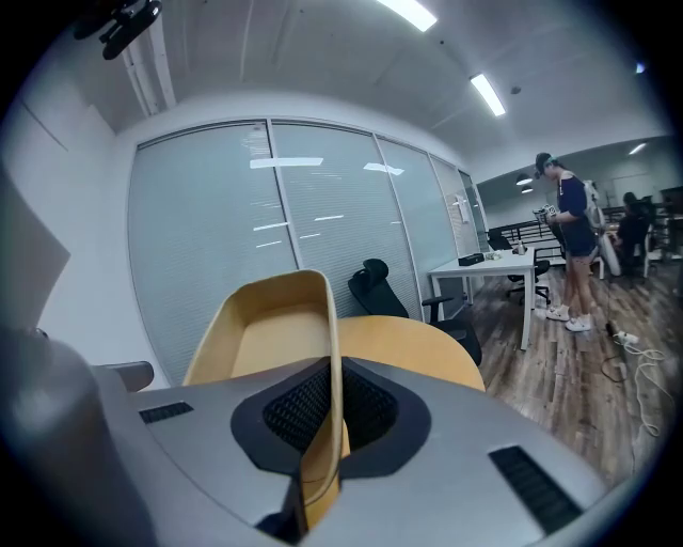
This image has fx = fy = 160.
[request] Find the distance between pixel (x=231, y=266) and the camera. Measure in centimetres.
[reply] 86.1cm
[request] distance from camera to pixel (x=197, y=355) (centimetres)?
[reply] 11.4cm
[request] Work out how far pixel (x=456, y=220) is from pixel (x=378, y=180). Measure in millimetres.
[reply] 1561mm
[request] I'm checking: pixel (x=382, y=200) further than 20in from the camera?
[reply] yes
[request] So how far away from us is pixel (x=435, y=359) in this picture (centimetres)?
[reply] 39.0cm
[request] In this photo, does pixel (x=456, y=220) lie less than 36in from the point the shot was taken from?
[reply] no
